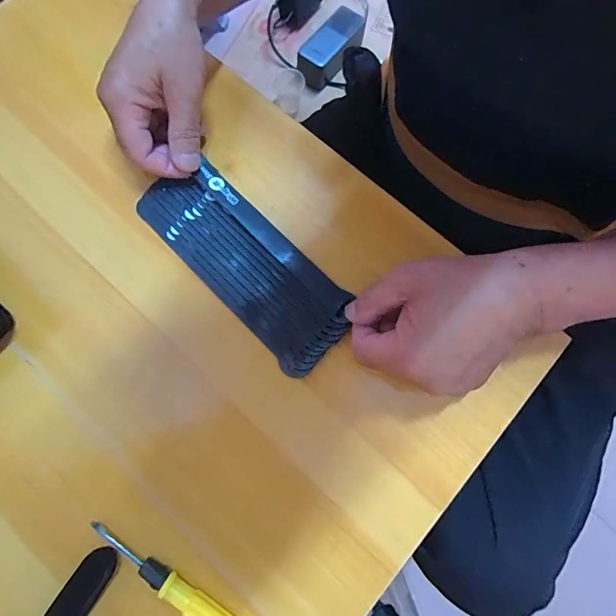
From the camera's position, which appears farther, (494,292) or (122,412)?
(122,412)

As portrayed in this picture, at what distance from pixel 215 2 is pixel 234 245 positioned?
19.6 centimetres

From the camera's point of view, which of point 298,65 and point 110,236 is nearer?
point 110,236

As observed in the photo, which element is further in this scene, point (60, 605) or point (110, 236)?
point (110, 236)

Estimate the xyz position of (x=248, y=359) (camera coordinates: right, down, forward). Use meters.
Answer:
(-0.046, 0.039, 0.308)

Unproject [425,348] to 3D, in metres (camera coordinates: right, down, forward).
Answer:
(0.072, 0.024, 0.245)

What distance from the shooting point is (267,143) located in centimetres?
35.4

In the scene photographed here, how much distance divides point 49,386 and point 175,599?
173 millimetres

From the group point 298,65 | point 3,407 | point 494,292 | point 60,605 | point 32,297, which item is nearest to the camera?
point 494,292

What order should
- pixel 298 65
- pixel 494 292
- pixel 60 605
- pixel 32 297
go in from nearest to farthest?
pixel 494 292 < pixel 60 605 < pixel 32 297 < pixel 298 65

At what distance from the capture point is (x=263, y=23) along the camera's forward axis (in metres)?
0.684

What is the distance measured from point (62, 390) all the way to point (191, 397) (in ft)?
0.322

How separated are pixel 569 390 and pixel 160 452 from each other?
314mm

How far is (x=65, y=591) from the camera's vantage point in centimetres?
27.1

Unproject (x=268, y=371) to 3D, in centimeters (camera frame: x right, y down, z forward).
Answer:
(-3.0, 4.8, 30.8)

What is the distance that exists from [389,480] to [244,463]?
105 mm

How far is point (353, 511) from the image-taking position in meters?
0.289

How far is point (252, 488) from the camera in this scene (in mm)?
289

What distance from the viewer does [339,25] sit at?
619mm

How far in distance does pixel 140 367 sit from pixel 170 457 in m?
0.069

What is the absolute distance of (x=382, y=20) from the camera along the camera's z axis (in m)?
0.681

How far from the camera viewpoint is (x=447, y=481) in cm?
29.7

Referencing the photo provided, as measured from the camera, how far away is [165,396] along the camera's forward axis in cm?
29.9
